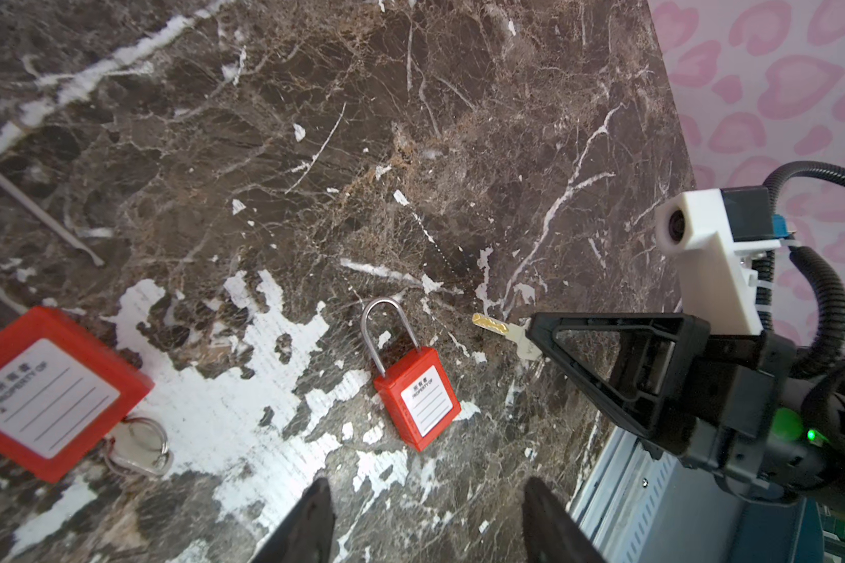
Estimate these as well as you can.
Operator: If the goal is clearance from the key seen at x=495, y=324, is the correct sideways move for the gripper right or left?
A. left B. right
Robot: A.
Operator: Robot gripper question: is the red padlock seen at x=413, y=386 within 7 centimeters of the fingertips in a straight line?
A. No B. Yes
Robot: A.
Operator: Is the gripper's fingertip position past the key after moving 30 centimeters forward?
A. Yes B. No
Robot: A.
